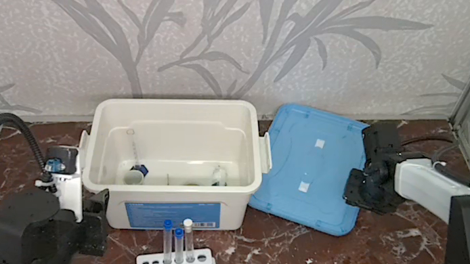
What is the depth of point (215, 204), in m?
0.951
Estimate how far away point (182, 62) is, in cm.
117.0
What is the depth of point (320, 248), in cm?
101.7
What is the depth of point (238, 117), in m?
1.047
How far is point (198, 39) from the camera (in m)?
1.124
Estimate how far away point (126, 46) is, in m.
1.129
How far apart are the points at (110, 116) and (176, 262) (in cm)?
33.5
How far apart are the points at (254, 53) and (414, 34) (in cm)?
35.6
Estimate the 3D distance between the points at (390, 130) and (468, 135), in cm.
51.6
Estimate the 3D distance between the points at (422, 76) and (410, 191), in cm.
56.5
